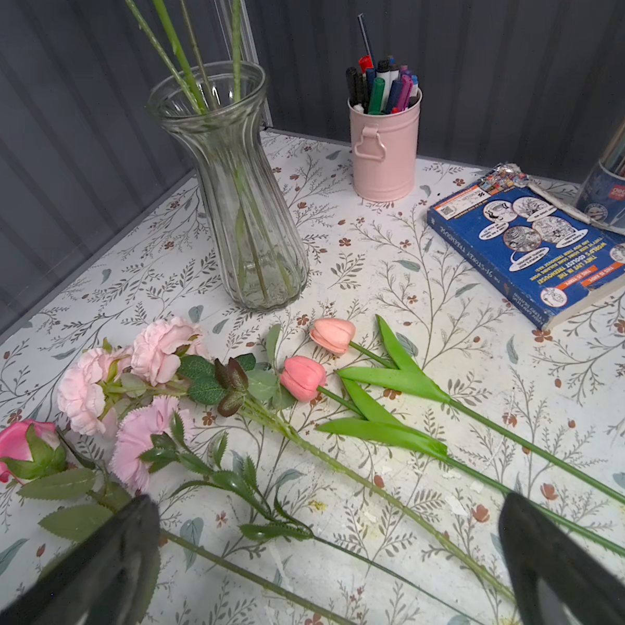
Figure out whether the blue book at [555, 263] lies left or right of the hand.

right

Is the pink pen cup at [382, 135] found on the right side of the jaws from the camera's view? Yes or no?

yes

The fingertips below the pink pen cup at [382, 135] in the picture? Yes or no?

yes

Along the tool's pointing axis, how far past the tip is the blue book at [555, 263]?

28.9 cm

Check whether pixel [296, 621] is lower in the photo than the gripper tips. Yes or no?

yes

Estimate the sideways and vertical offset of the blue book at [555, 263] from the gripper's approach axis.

right: 24.4 cm, then down: 3.6 cm

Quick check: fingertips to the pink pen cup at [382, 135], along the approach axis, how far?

41.5 cm

